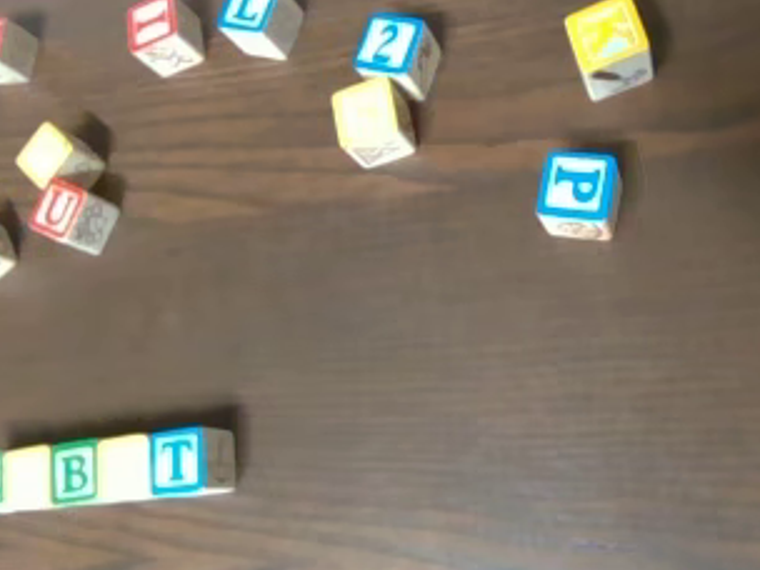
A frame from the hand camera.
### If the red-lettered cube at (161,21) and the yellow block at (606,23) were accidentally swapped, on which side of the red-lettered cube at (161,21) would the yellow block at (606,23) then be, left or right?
Left

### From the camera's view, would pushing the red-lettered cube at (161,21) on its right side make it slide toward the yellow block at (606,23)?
No

